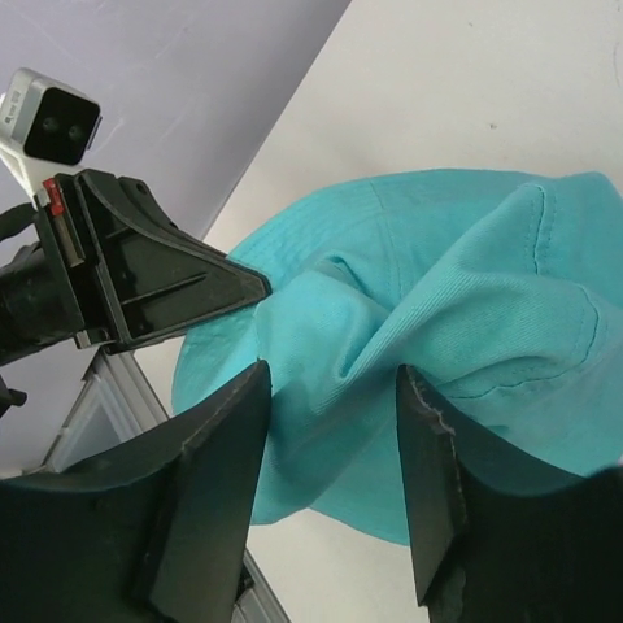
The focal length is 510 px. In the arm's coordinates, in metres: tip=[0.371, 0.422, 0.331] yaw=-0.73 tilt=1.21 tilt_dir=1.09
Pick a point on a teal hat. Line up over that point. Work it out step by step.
Teal hat: at (522, 288)
Going straight down, the gripper lands at: (331, 375)
Offset right in the picture ~ 0.051 m
Offset up in the picture ~ 0.024 m
Picture right, in the arm's axes = (cos(yaw), sin(yaw)) = (cos(-0.73), sin(-0.73)) = (0.745, -0.667)
Picture up, in the arm's axes = (-sin(yaw), cos(yaw)) = (0.667, 0.745)
Move = offset right * picture right + offset up * picture up = 0.051 * (0.745, -0.667) + 0.024 * (0.667, 0.745) = (0.054, -0.016) m
Goal = tip + move = (0.371, 0.422) + (0.054, -0.016) = (0.425, 0.406) m
Distance to move = sqrt(0.054**2 + (-0.016)**2) = 0.056 m
Lined up before the move (within 0.02 m)? 0.056 >= 0.02, so no
